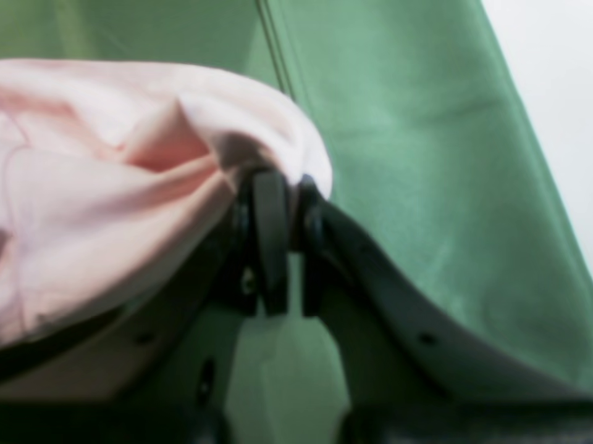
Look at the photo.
Q: How far does the point at (535, 81) lie from the point of view of this shot? Reply in plain English.
A: Depth: 27.5 cm.
Q: what is distance between the point at (585, 369) and the point at (134, 216)
Reply in plain English.
A: Looks like 30.5 cm.
Q: Estimate the camera's range to the point at (584, 110). Reply in plain English.
A: Roughly 27.8 cm from the viewpoint.
Q: Identify whichever of the point at (149, 385) and the point at (488, 81) lies farther from the camera. Reply in plain English.
A: Probably the point at (488, 81).
Q: How far does the camera sit from the point at (134, 216)? Reply in plain English.
A: 16.7 cm from the camera.
Q: Give me the range from the camera to the point at (585, 369). Reply in plain English.
A: Roughly 23.3 cm from the viewpoint.
Q: Is the point at (506, 40) less than 10 cm out from the lens? Answer yes or no.
A: no
